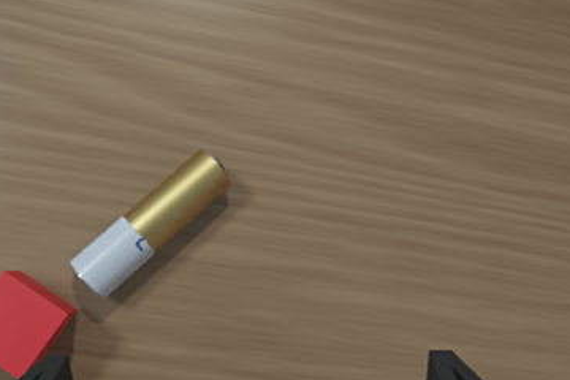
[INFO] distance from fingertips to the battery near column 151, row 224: 6.5 cm
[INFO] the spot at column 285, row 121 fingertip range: 9.6 cm
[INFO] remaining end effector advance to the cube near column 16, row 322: 3.3 cm
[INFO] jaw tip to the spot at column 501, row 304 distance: 11.3 cm
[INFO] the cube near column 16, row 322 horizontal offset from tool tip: 6.2 cm left
